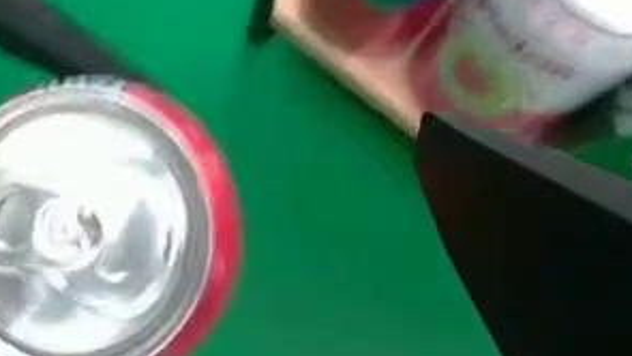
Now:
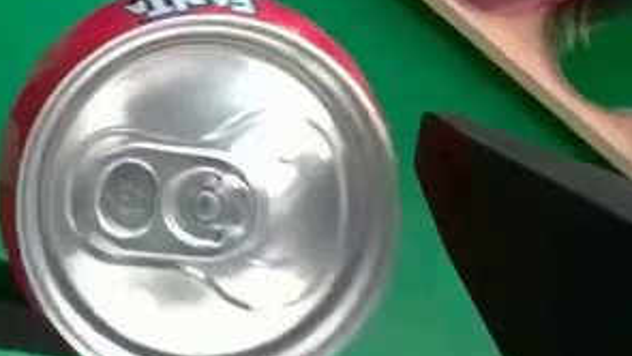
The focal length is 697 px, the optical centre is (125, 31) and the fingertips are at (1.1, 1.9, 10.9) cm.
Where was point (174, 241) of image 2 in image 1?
[43, 257]
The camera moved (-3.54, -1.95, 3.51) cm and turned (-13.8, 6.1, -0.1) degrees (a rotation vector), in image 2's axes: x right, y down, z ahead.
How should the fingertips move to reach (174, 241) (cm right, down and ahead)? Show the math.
Match in image 1: (43, 257)
Lens distortion: small
Without the rotation = (43, 257) rotated by (13.8, -6.1, 0.1) degrees = (-28, 84)
Parallax in x = -28 - 174 = -202 px
Pixels from centre = -28 - 125 = -153 px
Depth = (focal length * move right - pixels from centre * move ahead) / parallax = (697 * (-3.54) - (-153) * 3.51) / (-202) = (-2467.38 - (-537.03)) / (-202) = -1930.35 / (-202) = 9.6 cm
Right of the camera = (x - centre x) * depth / focal length = (174 - 125) * 9.6 / 697 = 0.7 cm
Down from the camera = (y - centre y) * depth / focal length = (241 - 31) * 9.6 / 697 = 2.9 cm
From the fingertips = (right, down, depth) - fingertips = (0.7, 2.9, 9.6) - (1.1, 1.9, 10.9) = (-0.4, 1.0, -1.3) cm
Between the fingers? yes
